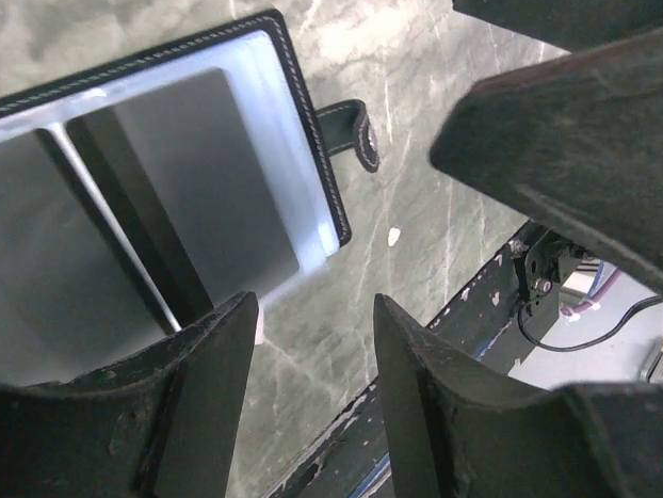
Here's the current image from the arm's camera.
From the camera, the spot at pixel (290, 460) is more distant than the spot at pixel (27, 315) by 9 centimeters.
The spot at pixel (9, 211) is at a depth of 12 centimeters.
The distance of the spot at pixel (9, 211) from the spot at pixel (293, 390) is about 14 centimeters.
The nearer to the camera, of the spot at pixel (446, 103) and the spot at pixel (366, 15), is the spot at pixel (366, 15).
The estimated depth of the spot at pixel (293, 390) from the camera is 21 centimeters.
The depth of the spot at pixel (257, 477) is 21 centimeters.
The 3D distance between the spot at pixel (366, 15) and the spot at pixel (290, 460) comes to 22 centimeters.
Straight-line distance, the spot at pixel (446, 103) to the spot at pixel (257, 477): 22 centimeters.
